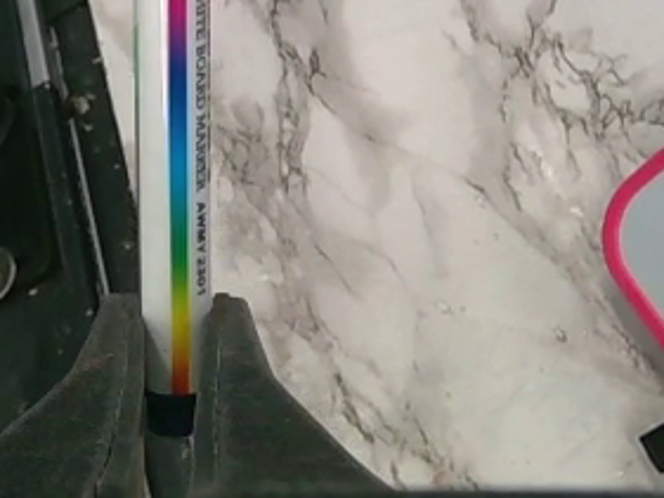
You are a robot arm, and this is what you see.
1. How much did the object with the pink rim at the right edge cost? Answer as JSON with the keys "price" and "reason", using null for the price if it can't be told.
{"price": null, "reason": "The photo doesn't show what it cost, so I can't tell."}
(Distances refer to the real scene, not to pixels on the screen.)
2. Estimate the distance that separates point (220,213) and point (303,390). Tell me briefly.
roughly 8.9 cm
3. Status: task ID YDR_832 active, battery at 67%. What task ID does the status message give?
The task ID is YDR_832.
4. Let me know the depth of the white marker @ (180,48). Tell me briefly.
Somewhere near 12.2 cm.
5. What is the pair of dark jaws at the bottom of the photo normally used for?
Gripping and holding objects
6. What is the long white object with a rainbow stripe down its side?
A whiteboard marker
